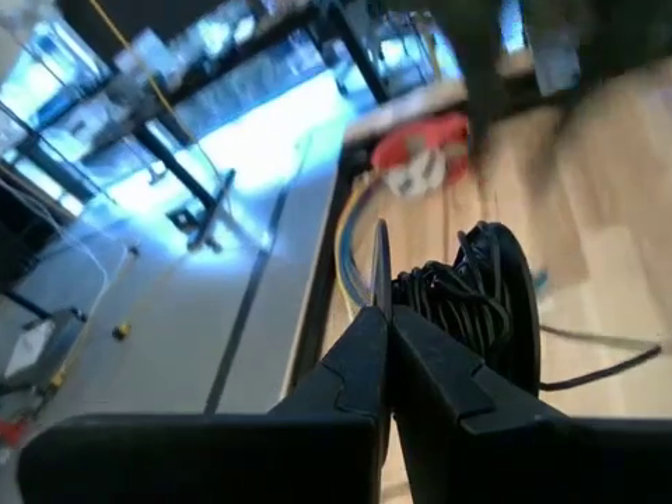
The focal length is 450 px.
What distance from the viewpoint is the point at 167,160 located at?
2.82 meters

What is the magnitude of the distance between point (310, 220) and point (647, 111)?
191.9 centimetres

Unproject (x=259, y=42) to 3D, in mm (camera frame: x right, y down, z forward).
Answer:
(-307, -842, 1821)

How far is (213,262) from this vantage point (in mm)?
2586

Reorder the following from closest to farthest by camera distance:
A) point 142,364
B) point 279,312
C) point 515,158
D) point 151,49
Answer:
1. point 515,158
2. point 279,312
3. point 142,364
4. point 151,49

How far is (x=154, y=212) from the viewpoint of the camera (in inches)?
141.48

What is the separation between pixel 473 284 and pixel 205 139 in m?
3.90

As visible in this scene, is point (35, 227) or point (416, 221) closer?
point (416, 221)

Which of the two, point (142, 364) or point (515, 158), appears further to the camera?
point (142, 364)

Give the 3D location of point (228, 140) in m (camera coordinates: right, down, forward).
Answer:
(-0.870, -0.903, 3.681)

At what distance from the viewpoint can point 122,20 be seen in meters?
3.10

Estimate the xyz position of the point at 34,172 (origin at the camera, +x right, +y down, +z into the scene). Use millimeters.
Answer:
(-2630, -689, 3921)

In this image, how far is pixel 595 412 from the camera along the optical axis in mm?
315

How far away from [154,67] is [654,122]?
2388 mm

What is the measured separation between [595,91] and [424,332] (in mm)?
564

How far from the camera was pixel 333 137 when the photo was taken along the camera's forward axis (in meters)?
2.80

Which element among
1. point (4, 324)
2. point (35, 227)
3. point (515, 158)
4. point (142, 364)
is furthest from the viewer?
point (35, 227)

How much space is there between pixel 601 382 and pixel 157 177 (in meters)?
4.01

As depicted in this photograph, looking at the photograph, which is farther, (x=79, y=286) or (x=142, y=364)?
(x=79, y=286)

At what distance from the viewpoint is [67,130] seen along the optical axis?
7.798 feet

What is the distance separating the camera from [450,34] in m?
0.21

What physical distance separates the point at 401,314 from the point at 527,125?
53.3 cm

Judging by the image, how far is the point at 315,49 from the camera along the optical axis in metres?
3.32
